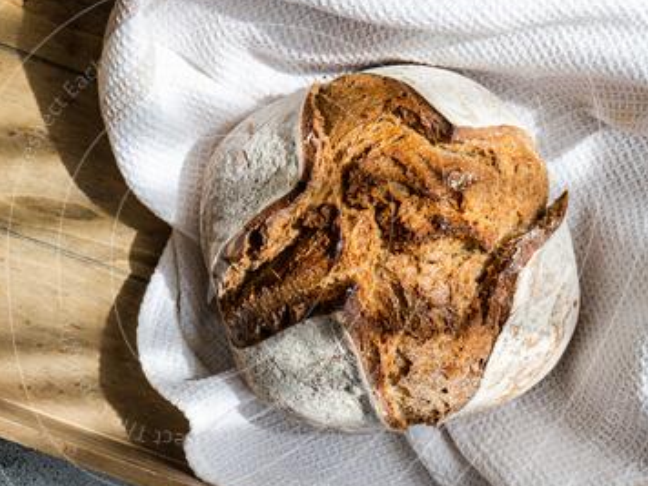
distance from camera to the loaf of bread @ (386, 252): 106.3 cm
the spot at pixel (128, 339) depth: 118.3 cm
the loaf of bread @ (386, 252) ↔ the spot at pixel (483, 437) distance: 14.7 cm
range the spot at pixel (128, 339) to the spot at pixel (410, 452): 18.5 cm
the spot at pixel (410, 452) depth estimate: 115.6 cm
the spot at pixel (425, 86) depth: 108.7 cm
